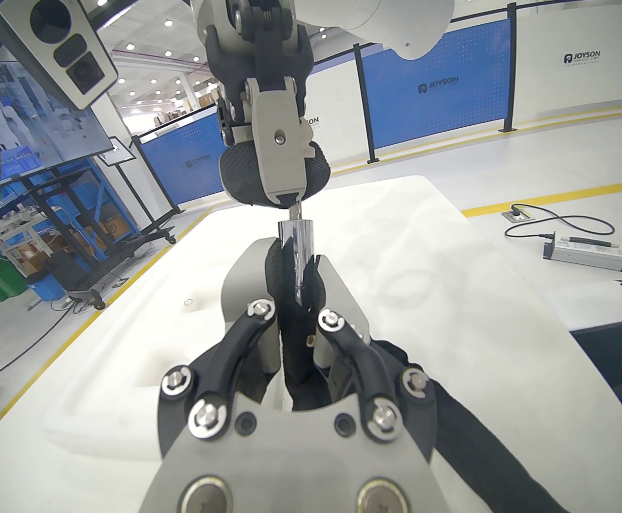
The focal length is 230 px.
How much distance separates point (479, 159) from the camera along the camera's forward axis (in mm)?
1987

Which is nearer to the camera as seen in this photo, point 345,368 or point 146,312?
point 345,368

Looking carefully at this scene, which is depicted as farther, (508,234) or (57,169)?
(57,169)

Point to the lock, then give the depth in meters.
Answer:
(294,238), 0.120 meters

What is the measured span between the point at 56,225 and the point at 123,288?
0.748m

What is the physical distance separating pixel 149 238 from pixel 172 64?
150.49 inches

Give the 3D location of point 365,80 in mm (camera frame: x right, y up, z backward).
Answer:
(717, 1886, -2364)

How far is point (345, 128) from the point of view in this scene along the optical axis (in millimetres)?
2693

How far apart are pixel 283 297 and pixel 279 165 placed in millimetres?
64

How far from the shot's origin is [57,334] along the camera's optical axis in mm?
1614

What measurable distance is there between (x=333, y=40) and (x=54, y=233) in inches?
158.57

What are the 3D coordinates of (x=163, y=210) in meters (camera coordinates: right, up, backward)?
(-2.007, 0.748, -3.433)

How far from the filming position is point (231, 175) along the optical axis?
0.382 ft

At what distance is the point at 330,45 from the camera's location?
304.5 cm

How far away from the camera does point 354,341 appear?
8.2 centimetres

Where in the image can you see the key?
(294, 212)

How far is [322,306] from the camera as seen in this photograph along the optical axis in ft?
0.345

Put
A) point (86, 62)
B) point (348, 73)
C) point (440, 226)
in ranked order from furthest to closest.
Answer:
point (348, 73) → point (440, 226) → point (86, 62)

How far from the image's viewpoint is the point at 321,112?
2634 millimetres
